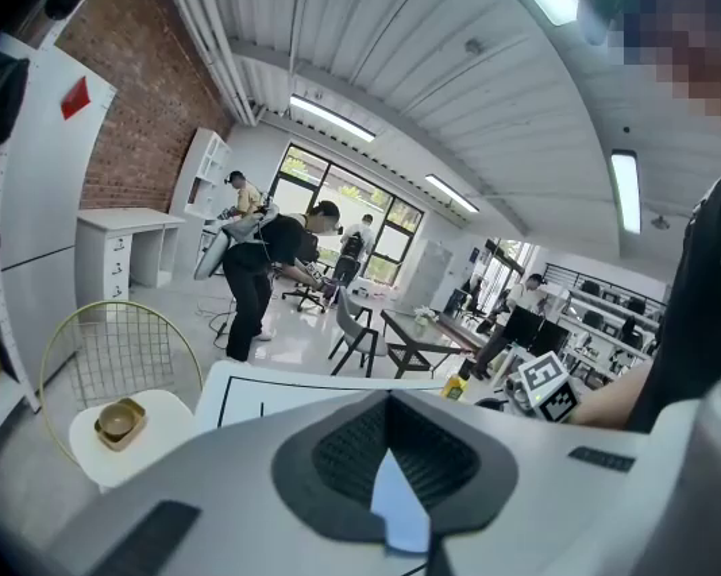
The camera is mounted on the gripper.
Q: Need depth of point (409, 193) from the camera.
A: about 411.7 cm
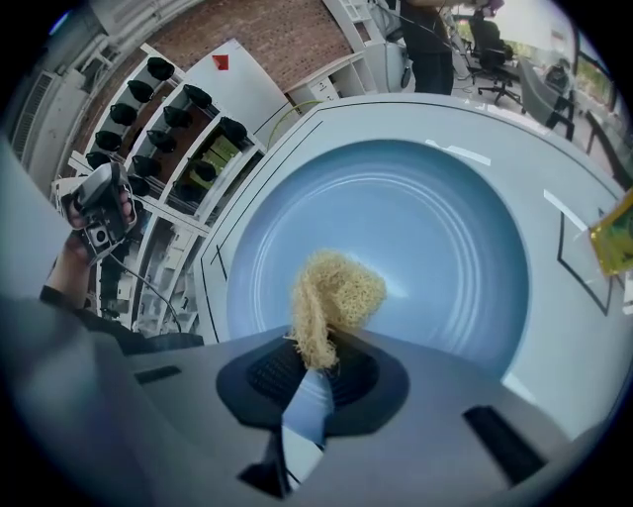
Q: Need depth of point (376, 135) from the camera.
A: about 17.0 cm
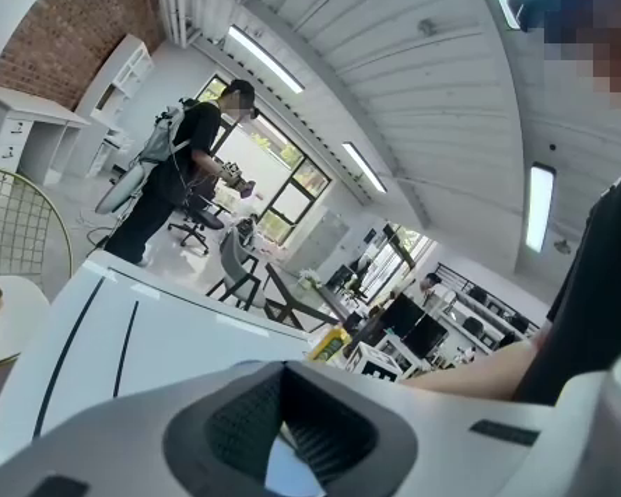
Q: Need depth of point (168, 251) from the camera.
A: about 202.7 cm
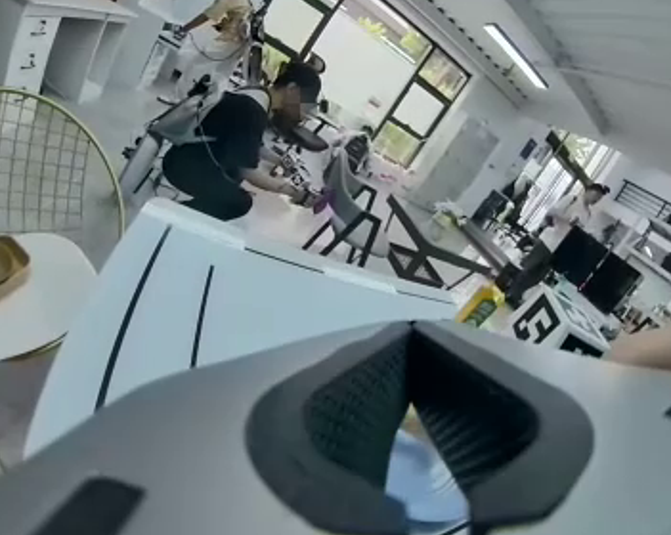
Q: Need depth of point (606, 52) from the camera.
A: about 140.3 cm
